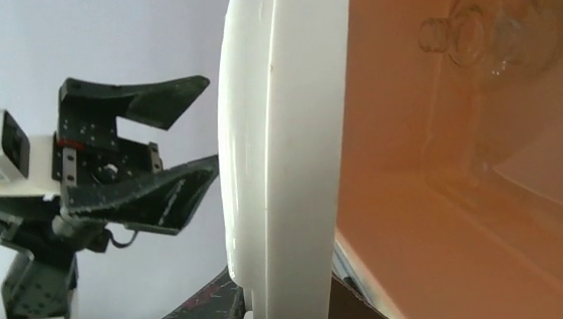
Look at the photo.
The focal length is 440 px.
(1) Under 20 cm from the camera, point column 462, row 121? Yes or no?
Solution: no
(2) How far is point column 435, row 39 from where the picture was taken?
Solution: It's 33.7 cm away.
(3) Work out whether point column 548, row 18 or point column 401, row 49 is the more distant one.
Solution: The more distant is point column 401, row 49.
